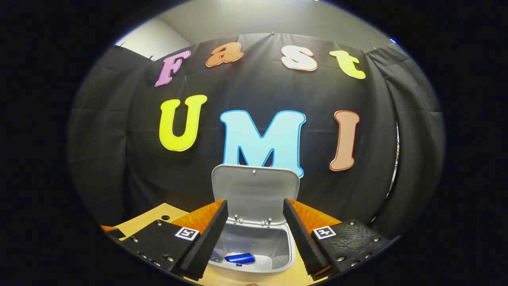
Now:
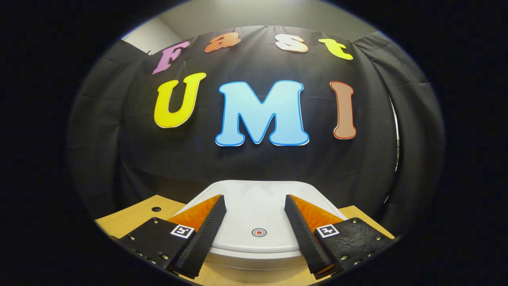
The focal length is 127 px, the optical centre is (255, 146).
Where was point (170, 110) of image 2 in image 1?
[174, 133]
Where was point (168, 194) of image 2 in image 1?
[176, 203]
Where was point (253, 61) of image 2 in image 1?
[255, 84]
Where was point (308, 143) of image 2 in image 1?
[303, 177]
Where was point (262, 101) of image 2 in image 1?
[261, 135]
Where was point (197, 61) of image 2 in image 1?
[198, 78]
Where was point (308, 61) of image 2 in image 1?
[315, 83]
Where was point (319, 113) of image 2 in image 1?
[318, 147]
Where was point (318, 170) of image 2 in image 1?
[309, 196]
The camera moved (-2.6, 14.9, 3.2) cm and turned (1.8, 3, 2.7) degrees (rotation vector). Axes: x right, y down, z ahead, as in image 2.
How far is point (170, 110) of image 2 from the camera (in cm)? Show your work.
In image 1: (174, 133)
Lens distortion: too large to triangulate
Depth by eye ~ 46.6 cm
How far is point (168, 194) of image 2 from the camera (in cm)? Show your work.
In image 1: (176, 203)
Lens distortion: too large to triangulate
Depth by eye ~ 52.7 cm
